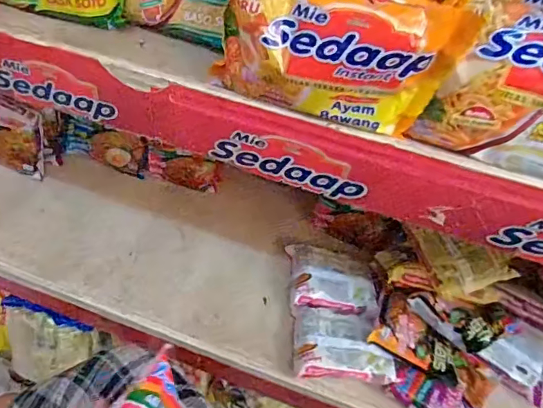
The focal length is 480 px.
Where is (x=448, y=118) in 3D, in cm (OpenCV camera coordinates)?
(11.9, -5.8, 33.9)

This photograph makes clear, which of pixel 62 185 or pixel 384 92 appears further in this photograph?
pixel 62 185

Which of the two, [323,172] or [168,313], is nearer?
[323,172]

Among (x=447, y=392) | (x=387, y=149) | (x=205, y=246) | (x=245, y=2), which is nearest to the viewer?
(x=245, y=2)

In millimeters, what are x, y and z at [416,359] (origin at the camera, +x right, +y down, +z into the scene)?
(178, 194, 637)

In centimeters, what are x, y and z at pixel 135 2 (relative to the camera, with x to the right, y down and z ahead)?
(-11.6, -17.2, 38.8)

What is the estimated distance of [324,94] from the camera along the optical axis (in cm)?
32.2

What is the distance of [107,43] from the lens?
1.276 feet

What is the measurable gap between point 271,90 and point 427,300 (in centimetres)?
43.7

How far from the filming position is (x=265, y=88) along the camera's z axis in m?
0.327

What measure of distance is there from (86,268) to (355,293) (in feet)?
1.299

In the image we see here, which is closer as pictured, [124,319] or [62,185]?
[124,319]

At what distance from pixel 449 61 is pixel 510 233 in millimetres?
142

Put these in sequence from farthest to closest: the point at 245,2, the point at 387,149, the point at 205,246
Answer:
1. the point at 205,246
2. the point at 387,149
3. the point at 245,2

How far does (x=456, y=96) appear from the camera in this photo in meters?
0.329

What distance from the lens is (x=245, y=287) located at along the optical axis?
2.359 ft

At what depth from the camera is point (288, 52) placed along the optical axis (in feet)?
0.993

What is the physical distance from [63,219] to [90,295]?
6.01 inches

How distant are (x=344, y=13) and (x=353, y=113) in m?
0.072

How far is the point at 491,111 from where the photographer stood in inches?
12.88

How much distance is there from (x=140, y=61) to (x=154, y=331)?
15.40 inches

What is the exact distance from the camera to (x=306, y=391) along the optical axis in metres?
0.638

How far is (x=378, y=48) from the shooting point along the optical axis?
288 millimetres
